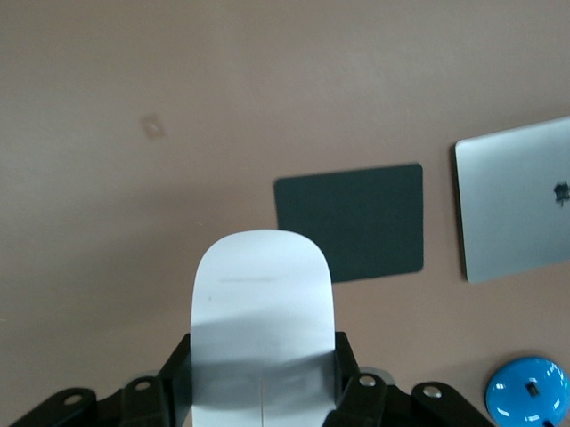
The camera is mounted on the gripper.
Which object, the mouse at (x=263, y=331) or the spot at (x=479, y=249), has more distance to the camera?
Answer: The spot at (x=479, y=249) is the more distant one.
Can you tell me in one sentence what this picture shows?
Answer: A smooth white rounded object sits between black gripper parts above a beige-brown surface, with a dark rectangular mat, a silvery laptop and a shiny blue round object nearby.
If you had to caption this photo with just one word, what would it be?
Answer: Workspace
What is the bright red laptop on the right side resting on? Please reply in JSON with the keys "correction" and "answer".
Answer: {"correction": "The laptop is silvery grey, not bright red.", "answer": "a plain beige-brown surface"}
